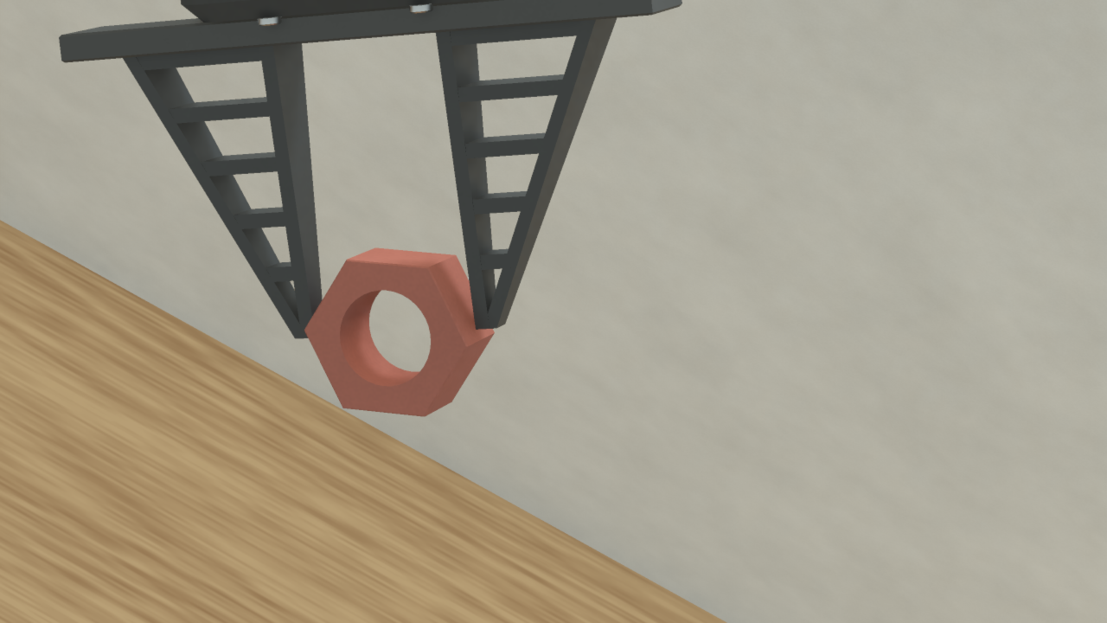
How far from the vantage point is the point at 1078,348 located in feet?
4.74

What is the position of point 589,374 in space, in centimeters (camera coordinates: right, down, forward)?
(1.7, 3.0, 173.7)

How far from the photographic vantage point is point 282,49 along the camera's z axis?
2.528 ft

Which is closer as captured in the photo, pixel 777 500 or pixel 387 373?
pixel 387 373

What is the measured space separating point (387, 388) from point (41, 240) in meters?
1.25

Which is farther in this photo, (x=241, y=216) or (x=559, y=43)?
(x=559, y=43)

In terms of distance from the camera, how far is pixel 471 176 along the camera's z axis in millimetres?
761

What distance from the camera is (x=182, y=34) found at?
76.9cm

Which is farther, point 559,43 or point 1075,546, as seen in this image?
point 1075,546

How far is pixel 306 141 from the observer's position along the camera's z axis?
0.78 m

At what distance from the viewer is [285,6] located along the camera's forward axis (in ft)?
2.49

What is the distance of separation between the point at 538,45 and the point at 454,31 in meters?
0.72

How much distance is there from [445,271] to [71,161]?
44.30 inches

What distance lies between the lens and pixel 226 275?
1888 millimetres

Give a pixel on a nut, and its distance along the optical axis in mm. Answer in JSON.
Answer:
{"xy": [356, 349], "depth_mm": 779}

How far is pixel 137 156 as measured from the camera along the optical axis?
1815 millimetres

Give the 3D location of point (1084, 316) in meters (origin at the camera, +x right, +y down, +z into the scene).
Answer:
(0.207, 0.002, 1.418)

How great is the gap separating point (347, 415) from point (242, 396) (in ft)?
0.19
